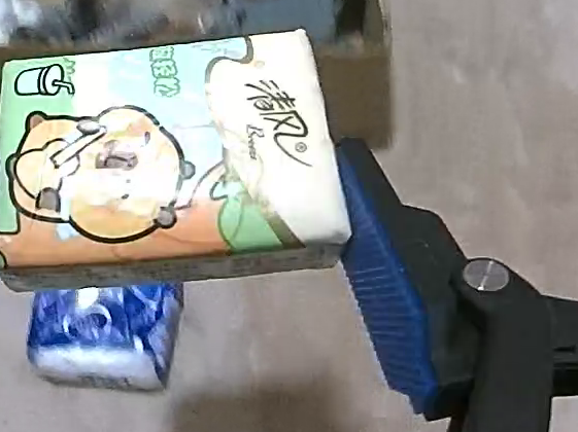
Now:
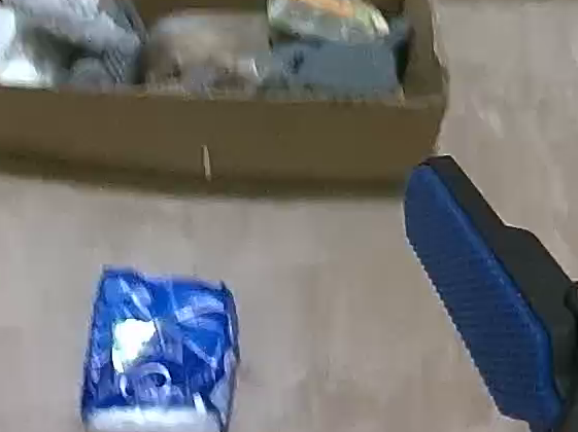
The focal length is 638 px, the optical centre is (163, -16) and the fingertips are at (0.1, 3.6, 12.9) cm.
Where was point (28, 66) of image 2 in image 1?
out of view
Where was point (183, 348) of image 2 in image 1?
[125, 291]
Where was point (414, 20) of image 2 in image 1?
out of view
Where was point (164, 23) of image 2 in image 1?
out of view
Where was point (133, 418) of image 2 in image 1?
[75, 357]
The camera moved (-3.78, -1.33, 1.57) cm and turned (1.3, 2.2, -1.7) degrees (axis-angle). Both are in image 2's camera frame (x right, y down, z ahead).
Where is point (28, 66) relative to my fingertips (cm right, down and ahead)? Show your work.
Match in image 1: out of view, so can't triangulate
Estimated depth: about 33.5 cm
Right of the camera: about -7.3 cm
Down from the camera: about 4.4 cm
From the fingertips = (right, down, depth) - fingertips = (-7.3, 4.4, 33.5) - (0.1, 3.6, 12.9) = (-7.4, 0.8, 20.6) cm
Between the fingers? no
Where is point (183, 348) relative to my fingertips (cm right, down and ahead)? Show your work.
Match in image 1: (125, 291)
Lens distortion: too large to triangulate
Estimated depth: about 22.4 cm
Right of the camera: about 0.8 cm
Down from the camera: about 14.5 cm
From the fingertips = (right, down, depth) - fingertips = (0.8, 14.5, 22.4) - (0.1, 3.6, 12.9) = (0.7, 10.9, 9.5) cm
Between the fingers? no
